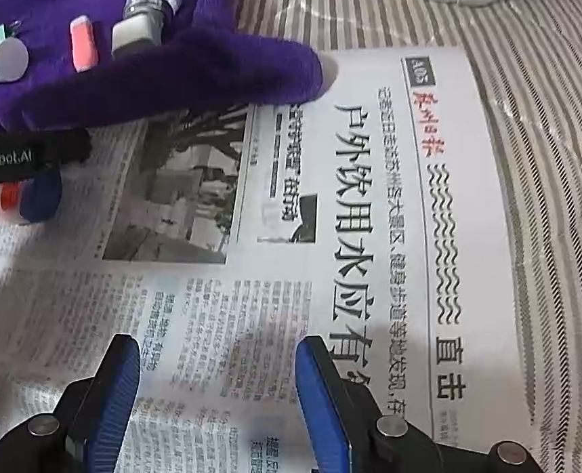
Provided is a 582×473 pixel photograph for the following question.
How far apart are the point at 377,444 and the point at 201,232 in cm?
12.3

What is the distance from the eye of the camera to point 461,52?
0.188 meters

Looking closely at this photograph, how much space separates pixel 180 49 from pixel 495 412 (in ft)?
0.661

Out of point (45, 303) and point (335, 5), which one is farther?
point (335, 5)

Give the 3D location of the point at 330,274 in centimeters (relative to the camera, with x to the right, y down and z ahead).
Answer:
(1.5, 1.4, 15.8)

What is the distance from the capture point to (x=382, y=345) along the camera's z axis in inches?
5.61

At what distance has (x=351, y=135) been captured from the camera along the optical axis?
0.185 meters

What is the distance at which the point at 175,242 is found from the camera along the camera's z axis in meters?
0.176

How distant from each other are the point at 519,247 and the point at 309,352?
10.3 cm

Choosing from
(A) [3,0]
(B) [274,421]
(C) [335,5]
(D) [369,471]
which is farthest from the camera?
(A) [3,0]

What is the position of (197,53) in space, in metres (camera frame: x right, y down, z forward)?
(-0.042, -0.087, 0.181)

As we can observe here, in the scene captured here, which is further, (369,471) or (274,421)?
(274,421)

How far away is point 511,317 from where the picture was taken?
140mm

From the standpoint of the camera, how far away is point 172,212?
0.183m

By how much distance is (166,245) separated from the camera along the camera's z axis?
0.575 feet

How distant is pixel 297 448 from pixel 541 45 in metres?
0.258

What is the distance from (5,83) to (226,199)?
23.4cm

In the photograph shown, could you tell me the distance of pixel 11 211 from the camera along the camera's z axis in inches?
7.06

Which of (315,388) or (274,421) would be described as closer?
(315,388)

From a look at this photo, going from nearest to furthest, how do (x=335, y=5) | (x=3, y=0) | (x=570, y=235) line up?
(x=570, y=235) → (x=335, y=5) → (x=3, y=0)

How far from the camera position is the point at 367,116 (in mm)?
187

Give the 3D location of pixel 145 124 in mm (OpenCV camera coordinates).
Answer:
(-78, -62, 213)

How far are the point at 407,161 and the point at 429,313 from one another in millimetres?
66
